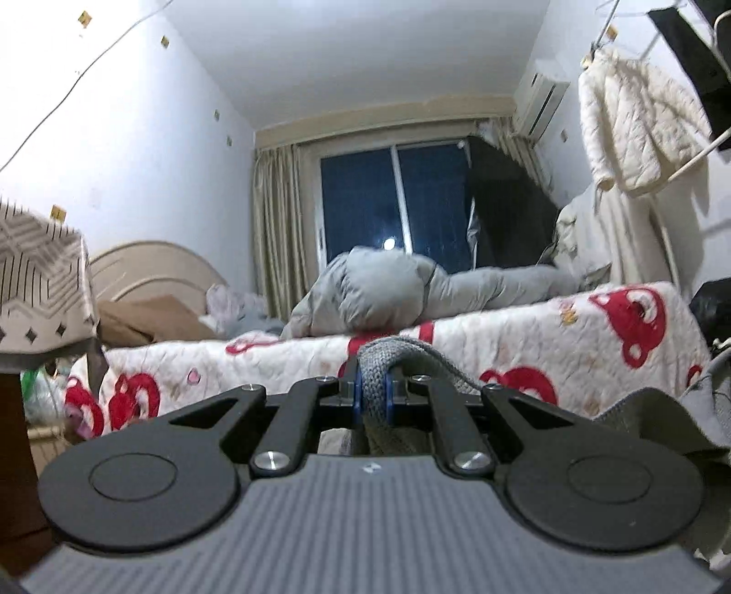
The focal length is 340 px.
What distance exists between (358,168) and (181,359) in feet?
9.110

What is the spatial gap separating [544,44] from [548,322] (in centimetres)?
262.6

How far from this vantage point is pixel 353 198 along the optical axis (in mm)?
3117

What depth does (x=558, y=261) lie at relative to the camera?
195.7 centimetres

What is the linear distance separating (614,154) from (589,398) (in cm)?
100.7

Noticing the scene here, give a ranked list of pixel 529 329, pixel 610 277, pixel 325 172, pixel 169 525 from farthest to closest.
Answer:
pixel 325 172, pixel 610 277, pixel 529 329, pixel 169 525

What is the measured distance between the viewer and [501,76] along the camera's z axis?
2.587 m

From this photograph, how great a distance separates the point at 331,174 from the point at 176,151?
5.507ft

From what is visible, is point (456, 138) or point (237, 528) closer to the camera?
point (237, 528)

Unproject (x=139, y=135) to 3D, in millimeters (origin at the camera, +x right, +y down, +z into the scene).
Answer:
(-1216, -846, 1354)

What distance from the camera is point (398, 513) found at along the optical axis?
0.053 m

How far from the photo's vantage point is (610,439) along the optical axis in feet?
0.208

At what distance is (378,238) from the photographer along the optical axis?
306.0cm

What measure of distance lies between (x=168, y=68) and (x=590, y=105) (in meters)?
2.331

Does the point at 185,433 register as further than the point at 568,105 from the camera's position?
No

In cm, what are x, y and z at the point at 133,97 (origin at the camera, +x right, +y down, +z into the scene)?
(-125.6, -105.3, 126.2)

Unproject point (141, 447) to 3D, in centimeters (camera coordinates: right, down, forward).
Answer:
(-5.4, 3.6, 6.2)

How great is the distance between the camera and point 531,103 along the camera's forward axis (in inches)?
91.41

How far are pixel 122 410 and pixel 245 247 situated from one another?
2.177 metres

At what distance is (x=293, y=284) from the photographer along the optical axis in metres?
2.852

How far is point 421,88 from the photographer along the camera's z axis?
2798 millimetres

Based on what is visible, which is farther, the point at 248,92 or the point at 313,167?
the point at 313,167

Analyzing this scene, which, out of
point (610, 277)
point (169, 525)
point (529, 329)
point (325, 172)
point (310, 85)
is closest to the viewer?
point (169, 525)
